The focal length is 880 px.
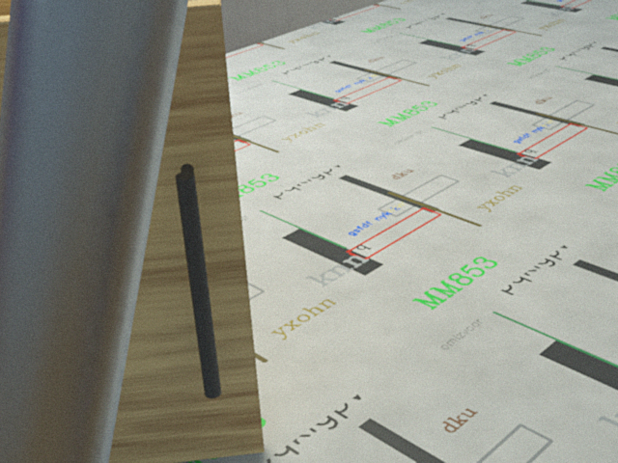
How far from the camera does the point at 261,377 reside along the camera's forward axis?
2.313ft

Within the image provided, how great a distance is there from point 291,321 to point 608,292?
0.284m

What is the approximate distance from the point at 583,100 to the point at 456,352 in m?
0.604

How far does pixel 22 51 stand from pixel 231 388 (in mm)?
399

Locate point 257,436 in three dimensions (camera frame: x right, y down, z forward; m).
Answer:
(-0.036, 0.144, 0.618)

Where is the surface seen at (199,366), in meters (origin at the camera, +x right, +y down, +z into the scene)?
(-0.073, 0.089, 0.584)

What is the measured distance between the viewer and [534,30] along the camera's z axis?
1.489m

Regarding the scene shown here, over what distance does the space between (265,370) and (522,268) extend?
0.902ft

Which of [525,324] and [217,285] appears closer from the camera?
[217,285]

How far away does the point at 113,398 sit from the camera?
286mm

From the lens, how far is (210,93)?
49.5cm

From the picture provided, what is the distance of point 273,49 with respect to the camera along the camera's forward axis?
146.9 centimetres

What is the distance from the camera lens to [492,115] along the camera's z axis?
116.7 cm

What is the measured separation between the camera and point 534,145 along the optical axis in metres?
1.076

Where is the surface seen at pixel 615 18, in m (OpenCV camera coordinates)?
(0.528, -0.367, 1.524)

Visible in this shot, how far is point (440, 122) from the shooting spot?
115.6 centimetres

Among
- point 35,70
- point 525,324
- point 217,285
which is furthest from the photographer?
point 525,324

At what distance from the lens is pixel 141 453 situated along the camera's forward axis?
2.014 feet

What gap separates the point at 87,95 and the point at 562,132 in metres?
0.958

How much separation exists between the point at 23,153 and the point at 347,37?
1319mm

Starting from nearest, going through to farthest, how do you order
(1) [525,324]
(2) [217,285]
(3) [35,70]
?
1. (3) [35,70]
2. (2) [217,285]
3. (1) [525,324]

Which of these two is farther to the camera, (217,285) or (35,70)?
(217,285)
